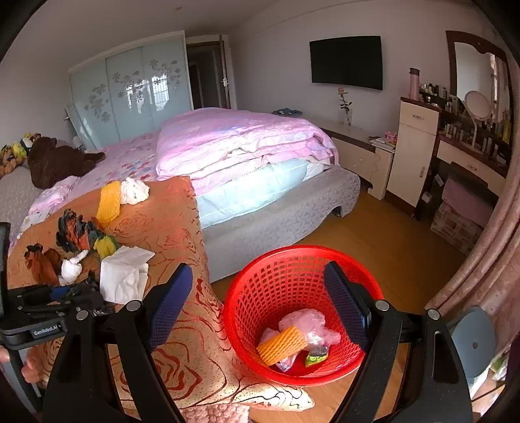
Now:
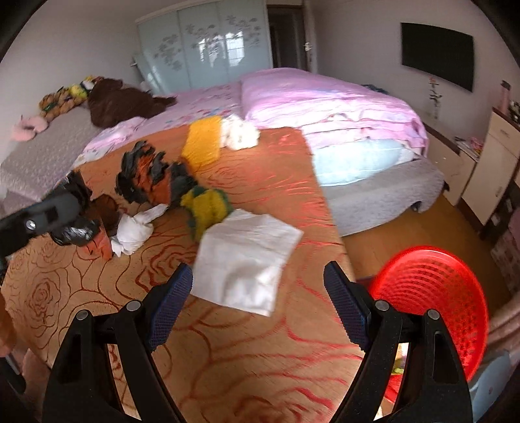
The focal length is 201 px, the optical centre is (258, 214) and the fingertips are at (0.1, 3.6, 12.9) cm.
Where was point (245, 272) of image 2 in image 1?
[121, 280]
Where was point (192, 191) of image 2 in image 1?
[98, 239]
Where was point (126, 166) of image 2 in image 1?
[61, 227]
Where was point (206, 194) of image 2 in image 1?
[103, 239]
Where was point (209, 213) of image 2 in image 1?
[106, 251]
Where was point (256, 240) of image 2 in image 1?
[124, 261]
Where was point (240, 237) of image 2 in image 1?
[117, 260]
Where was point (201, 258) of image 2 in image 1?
[102, 277]
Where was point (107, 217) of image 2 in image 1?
[54, 264]
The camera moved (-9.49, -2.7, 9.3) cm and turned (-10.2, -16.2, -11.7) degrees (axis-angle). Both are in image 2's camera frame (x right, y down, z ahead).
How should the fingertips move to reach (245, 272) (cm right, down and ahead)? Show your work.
Same point in image 1: (121, 280)
Lens distortion: too large to triangulate
Estimated depth: about 12.6 cm
Right of the camera: about -0.8 cm
Down from the camera: about 3.8 cm
From the fingertips = (right, down, depth) - fingertips = (-0.8, 3.8, 12.6) - (0.1, 3.6, 12.9) = (-0.9, 0.2, -0.3) cm
If I closed now, would that point be between the fingertips? yes
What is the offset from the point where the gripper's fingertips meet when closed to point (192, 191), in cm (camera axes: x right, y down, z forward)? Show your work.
Same point in image 1: (98, 239)
Lens distortion: too large to triangulate
Estimated depth: about 17.6 cm
Right of the camera: about -6.0 cm
Down from the camera: about -2.1 cm
From the fingertips = (right, down, depth) - fingertips = (-6.0, -2.1, 17.6) - (0.1, 3.6, 12.9) = (-6.1, -5.7, 4.7) cm
If I closed now, would that point be between the fingertips? no
